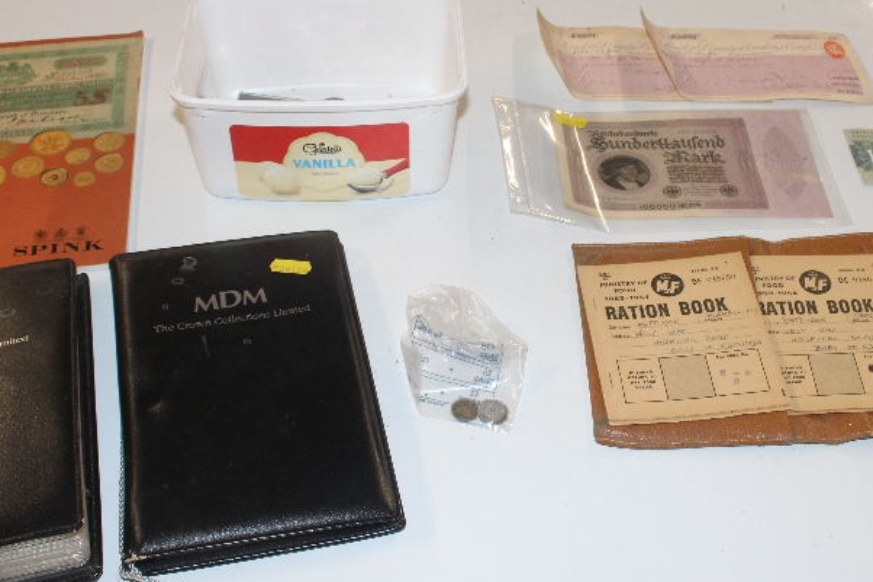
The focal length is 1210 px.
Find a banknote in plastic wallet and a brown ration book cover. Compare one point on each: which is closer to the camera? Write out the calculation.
Banknote in plastic wallet: pixel (691, 164), depth ≈ 84.3 cm
Brown ration book cover: pixel (759, 420), depth ≈ 70.6 cm
Depths: 70.6 < 84.3
Closer: brown ration book cover
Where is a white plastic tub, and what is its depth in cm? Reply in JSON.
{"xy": [322, 86], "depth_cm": 86.9}
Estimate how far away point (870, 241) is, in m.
0.798
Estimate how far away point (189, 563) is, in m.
0.631
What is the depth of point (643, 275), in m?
0.768
